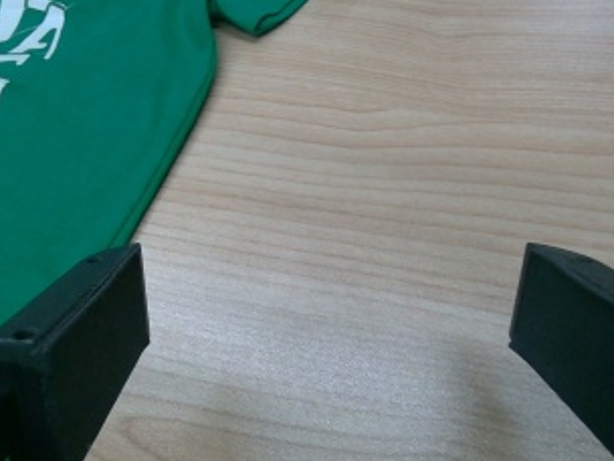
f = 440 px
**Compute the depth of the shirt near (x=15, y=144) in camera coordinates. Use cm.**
17.8 centimetres.

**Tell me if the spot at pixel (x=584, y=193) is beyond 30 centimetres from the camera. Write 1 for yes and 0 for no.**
0

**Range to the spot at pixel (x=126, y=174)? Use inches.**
6.4 inches.

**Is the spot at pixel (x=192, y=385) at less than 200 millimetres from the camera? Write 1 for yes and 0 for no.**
1

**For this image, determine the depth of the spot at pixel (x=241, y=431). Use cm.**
11.5 centimetres.

